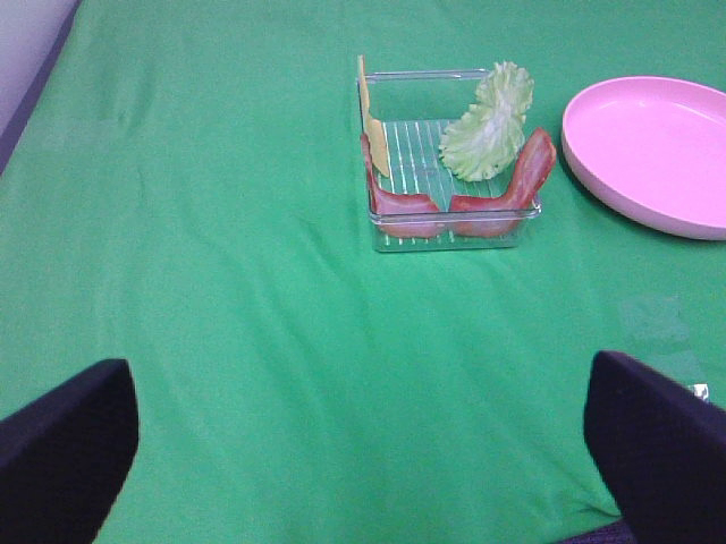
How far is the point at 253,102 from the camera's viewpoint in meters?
0.59

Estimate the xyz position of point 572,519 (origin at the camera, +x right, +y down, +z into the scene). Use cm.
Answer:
(12.5, 16.1, 33.4)

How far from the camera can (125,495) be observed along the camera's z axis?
1.110 ft

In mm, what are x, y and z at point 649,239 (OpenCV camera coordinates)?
(243, -6, 475)

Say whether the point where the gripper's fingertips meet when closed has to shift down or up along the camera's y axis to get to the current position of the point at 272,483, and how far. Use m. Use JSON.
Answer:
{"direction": "down", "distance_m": 0.112}

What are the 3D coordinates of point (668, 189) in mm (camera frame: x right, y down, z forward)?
(277, -52, 509)

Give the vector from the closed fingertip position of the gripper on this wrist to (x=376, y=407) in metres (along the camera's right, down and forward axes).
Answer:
(0.010, 0.076, 0.255)

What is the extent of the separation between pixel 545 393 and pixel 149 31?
59.7 centimetres

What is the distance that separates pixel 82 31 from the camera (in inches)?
26.47

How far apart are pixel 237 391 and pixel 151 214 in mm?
190

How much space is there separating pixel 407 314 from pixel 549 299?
11.1 centimetres

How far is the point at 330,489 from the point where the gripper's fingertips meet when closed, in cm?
25.1

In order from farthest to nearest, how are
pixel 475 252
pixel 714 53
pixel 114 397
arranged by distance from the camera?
pixel 714 53 > pixel 475 252 > pixel 114 397

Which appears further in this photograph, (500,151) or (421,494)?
(500,151)

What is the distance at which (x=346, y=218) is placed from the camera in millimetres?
486

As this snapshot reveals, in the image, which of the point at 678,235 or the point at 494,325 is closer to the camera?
the point at 494,325

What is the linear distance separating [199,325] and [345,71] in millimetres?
347

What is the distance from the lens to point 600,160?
53.1cm

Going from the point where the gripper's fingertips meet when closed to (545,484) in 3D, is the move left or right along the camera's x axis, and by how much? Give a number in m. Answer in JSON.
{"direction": "right", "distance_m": 0.113}

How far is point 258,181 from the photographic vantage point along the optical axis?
0.51 m

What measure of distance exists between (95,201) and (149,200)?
45 millimetres

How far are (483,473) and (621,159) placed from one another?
1.101 ft

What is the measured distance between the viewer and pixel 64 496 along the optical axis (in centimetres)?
9.3

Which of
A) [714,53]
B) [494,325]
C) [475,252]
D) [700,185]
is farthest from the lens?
[714,53]

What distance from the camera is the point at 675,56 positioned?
655 mm

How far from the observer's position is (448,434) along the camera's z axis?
365mm

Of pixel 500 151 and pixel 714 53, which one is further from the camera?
pixel 714 53
